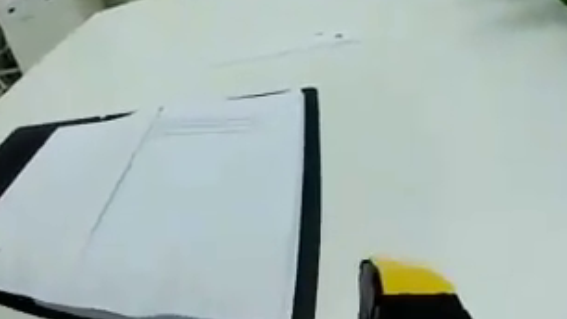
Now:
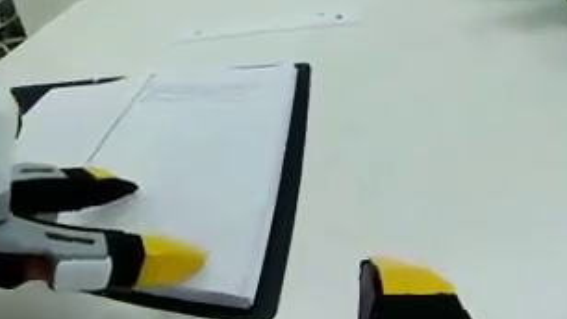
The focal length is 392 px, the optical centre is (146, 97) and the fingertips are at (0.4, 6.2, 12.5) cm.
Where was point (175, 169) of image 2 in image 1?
[195, 204]
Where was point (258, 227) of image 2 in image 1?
[286, 256]
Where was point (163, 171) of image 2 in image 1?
[184, 207]
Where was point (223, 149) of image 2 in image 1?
[241, 181]
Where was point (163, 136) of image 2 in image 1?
[180, 171]
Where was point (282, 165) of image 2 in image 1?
[302, 192]
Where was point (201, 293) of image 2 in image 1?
out of view
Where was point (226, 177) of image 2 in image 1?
[249, 209]
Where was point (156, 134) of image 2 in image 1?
[172, 170]
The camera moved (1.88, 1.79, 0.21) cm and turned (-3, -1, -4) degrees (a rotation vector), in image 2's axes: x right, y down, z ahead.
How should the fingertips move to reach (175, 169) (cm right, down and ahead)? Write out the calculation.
Same point in image 1: (195, 204)
Lens distortion: too large to triangulate
Depth by eye: about 33.4 cm
Right of the camera: about 2.5 cm
Down from the camera: about 6.3 cm
Offset = (right, down, depth) - fingertips = (2.5, 6.3, 33.4) - (0.4, 6.2, 12.5) = (2.1, 0.1, 20.9) cm
If I closed now, would that point be between the fingertips? no
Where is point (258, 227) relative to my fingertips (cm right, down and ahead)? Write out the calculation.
Same point in image 1: (286, 256)
Lens distortion: too large to triangulate
Depth by eye: about 25.1 cm
Right of the camera: about 7.7 cm
Down from the camera: about 8.9 cm
Offset = (right, down, depth) - fingertips = (7.7, 8.9, 25.1) - (0.4, 6.2, 12.5) = (7.3, 2.7, 12.6) cm
If I closed now, would that point be between the fingertips? no
